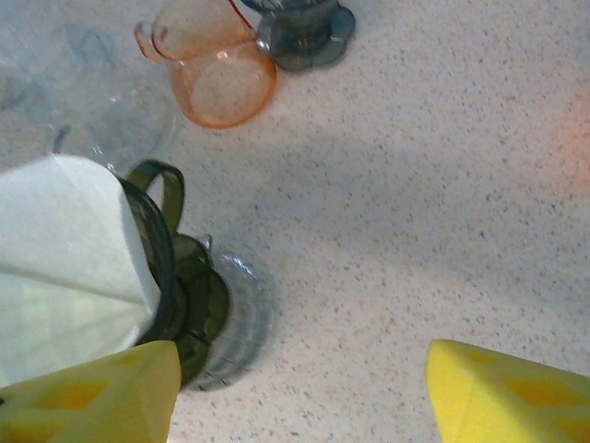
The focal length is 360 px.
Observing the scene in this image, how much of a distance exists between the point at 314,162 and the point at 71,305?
0.735ft

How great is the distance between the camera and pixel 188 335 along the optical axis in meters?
0.198

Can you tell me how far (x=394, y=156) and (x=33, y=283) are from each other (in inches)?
10.74

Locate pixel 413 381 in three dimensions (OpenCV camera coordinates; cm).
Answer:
(8.6, 11.4, 26.3)

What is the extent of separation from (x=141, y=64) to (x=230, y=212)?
221mm

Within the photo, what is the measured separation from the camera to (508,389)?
0.066 m

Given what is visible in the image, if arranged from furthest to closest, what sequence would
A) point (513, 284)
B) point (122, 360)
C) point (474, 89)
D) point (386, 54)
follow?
point (386, 54), point (474, 89), point (513, 284), point (122, 360)

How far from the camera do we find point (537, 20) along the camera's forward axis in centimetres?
33.2

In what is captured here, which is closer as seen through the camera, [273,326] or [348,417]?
[348,417]

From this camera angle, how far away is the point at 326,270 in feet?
0.981

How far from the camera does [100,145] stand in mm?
383

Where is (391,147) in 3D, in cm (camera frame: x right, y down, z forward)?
(8.5, -6.9, 32.1)

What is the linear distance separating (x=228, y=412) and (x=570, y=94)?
38.7cm

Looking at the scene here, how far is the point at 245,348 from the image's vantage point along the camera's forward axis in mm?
277

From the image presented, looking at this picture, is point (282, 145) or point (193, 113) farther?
point (193, 113)

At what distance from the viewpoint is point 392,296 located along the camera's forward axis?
284 millimetres

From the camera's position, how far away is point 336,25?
360 millimetres

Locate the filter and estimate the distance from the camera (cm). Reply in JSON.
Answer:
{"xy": [64, 268], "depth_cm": 17.0}
